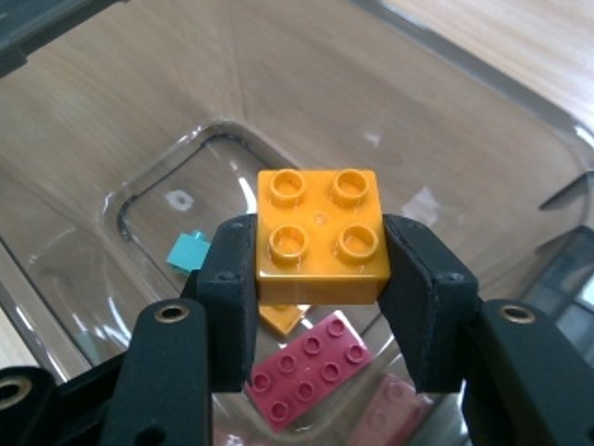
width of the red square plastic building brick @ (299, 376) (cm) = 3.1
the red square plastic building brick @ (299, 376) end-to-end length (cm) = 6.3
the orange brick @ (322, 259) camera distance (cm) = 9.0
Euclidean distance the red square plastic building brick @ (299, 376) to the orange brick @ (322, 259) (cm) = 13.5
